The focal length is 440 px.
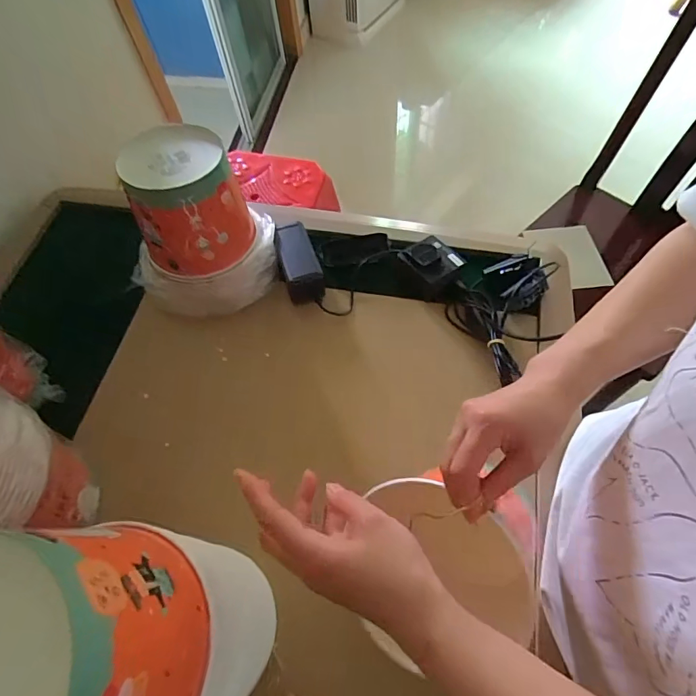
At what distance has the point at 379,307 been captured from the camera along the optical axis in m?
0.660

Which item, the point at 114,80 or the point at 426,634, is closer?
the point at 426,634

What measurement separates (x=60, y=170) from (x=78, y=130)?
145mm

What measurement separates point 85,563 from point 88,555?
1.1cm

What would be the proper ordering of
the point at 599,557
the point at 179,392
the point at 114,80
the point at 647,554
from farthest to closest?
1. the point at 114,80
2. the point at 179,392
3. the point at 599,557
4. the point at 647,554

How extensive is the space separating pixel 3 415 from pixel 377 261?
19.09 inches

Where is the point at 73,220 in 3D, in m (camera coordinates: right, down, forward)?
(-0.471, -0.218, 0.762)

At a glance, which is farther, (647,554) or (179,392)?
(179,392)

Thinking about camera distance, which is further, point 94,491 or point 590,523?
point 94,491

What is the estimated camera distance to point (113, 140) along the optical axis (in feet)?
4.205

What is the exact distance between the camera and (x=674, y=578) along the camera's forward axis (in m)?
0.263

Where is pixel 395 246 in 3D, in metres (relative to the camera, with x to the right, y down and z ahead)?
(0.075, -0.159, 0.697)

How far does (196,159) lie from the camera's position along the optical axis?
0.561 metres

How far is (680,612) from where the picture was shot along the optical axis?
254 mm

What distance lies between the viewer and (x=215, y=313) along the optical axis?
0.663 metres

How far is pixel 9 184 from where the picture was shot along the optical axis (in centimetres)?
128.5

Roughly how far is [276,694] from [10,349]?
53.6 cm

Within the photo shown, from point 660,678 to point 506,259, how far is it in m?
0.519

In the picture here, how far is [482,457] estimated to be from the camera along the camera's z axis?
1.039 feet

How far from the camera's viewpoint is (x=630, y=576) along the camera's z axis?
304mm

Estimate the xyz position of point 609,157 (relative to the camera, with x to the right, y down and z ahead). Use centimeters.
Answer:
(67.5, -49.4, 115.0)

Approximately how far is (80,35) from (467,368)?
4.026 feet

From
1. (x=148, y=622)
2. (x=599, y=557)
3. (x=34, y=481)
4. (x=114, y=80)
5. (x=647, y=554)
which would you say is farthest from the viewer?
(x=114, y=80)
